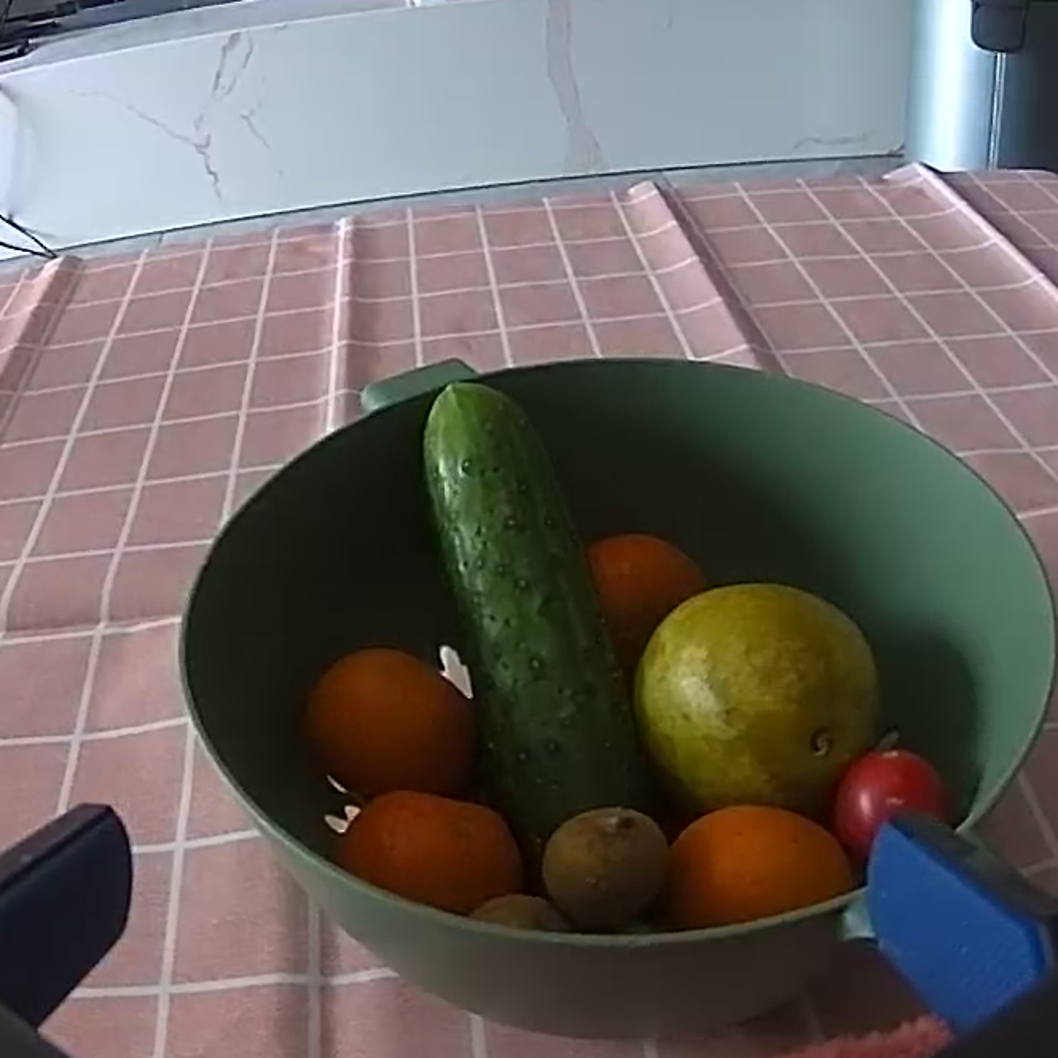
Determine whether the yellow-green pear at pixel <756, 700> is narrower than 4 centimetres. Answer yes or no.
no

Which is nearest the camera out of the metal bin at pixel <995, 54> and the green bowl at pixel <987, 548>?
green bowl

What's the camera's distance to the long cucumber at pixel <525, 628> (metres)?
0.293

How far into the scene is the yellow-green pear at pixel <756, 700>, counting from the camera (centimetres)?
26.6

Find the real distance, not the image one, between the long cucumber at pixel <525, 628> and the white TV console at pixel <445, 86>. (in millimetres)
1618

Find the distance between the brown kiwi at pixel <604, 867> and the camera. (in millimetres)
245

